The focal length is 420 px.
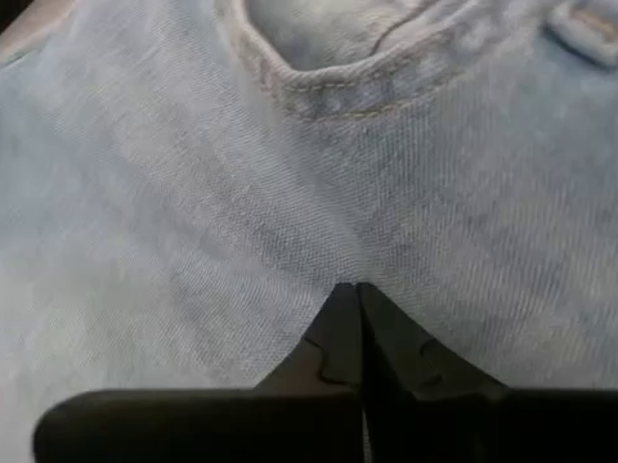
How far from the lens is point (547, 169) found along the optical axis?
10.7 cm

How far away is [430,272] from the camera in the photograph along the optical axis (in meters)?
0.11

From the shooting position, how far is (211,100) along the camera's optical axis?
155 millimetres

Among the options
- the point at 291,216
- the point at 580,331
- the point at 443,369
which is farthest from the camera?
the point at 291,216

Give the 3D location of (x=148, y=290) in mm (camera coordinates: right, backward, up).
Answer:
(-56, -146, -21)

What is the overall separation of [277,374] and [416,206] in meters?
0.07

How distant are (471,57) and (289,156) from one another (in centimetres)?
6.2

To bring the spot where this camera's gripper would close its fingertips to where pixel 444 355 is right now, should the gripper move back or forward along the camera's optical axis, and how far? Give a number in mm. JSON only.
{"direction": "back", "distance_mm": 42}

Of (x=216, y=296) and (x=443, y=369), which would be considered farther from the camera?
(x=216, y=296)

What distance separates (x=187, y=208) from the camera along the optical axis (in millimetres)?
151

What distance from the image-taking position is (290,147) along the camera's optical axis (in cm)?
13.6

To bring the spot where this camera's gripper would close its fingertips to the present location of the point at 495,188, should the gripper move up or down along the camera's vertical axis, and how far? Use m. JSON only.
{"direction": "up", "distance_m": 0.031}

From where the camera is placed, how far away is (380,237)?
0.12m

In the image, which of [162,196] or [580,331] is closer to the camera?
[580,331]

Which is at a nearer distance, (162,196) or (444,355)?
(444,355)

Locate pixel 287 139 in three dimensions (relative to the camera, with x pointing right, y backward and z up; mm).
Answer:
(-7, -136, 30)

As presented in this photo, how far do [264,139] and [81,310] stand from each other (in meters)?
0.09

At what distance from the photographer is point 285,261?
131mm

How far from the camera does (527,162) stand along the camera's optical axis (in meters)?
0.11

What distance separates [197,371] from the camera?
0.423 feet

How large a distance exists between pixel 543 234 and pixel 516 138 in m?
0.03

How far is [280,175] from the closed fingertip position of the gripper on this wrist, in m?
0.05

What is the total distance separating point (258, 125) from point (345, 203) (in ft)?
0.14

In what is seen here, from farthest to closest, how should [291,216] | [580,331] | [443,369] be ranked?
[291,216]
[580,331]
[443,369]

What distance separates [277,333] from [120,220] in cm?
8.2

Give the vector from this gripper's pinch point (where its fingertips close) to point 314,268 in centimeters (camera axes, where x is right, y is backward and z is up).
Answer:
(-1.1, -1.7, 0.8)

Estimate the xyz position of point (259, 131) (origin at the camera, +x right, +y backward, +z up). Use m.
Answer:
(-0.017, -0.143, 0.034)
